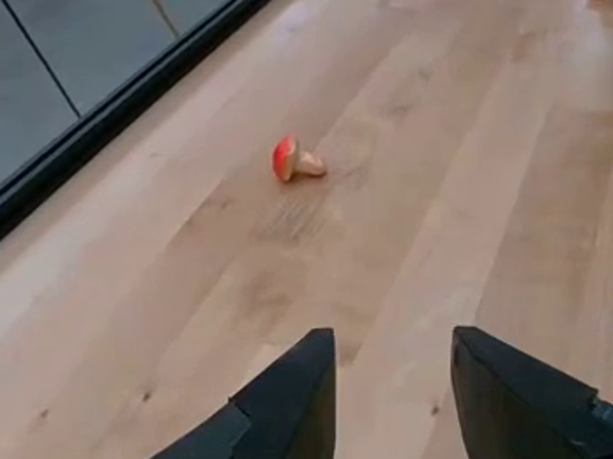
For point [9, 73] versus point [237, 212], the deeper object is point [9, 73].
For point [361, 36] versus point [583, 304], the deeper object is point [361, 36].
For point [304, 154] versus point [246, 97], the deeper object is point [246, 97].
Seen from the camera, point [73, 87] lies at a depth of 250.4 centimeters.
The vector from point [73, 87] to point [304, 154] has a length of 239.3 centimeters.
